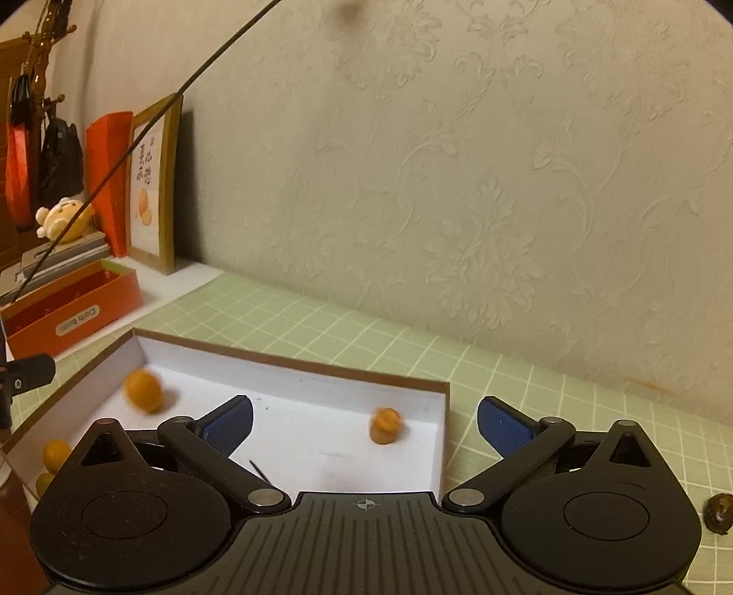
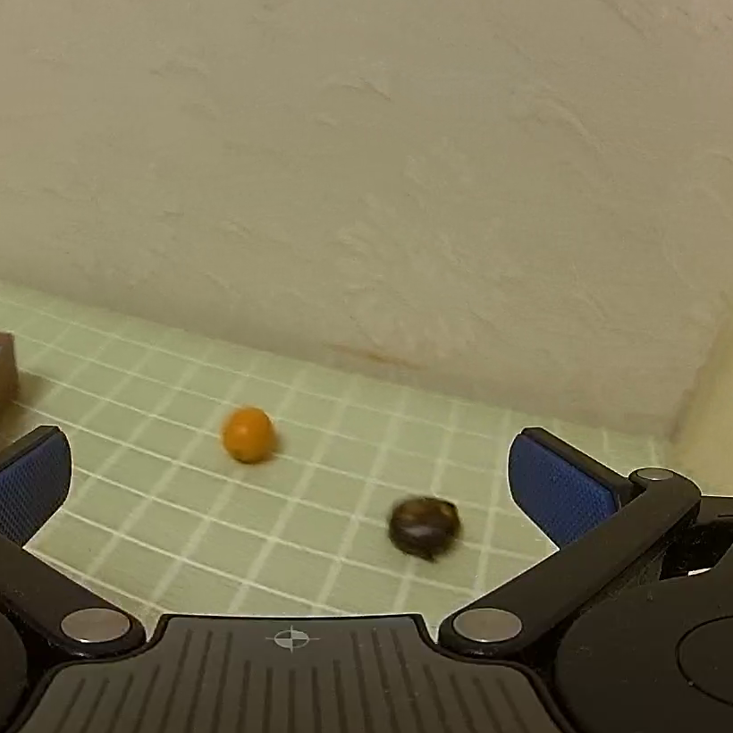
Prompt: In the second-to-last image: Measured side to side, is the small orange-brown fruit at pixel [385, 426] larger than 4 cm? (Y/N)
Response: N

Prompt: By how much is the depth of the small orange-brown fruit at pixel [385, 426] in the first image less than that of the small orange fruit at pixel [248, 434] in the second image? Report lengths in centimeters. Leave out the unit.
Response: 15.1

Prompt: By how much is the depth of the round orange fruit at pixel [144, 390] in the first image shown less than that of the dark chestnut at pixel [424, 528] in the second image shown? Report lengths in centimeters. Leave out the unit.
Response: 7.9

